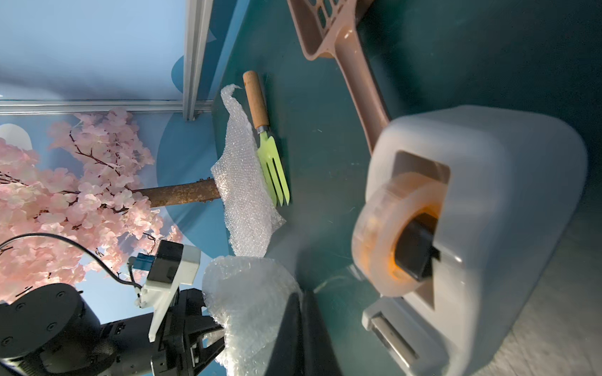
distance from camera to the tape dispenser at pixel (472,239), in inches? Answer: 3.1 inches.
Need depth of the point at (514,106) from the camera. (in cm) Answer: It's about 10.0 centimeters away.
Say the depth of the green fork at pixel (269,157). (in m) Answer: Looks like 0.335 meters.
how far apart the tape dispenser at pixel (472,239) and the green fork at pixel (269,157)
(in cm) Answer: roughly 28.0 centimeters
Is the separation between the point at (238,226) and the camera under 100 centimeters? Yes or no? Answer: yes
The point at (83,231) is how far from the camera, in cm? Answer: 54.6 centimeters, roughly.
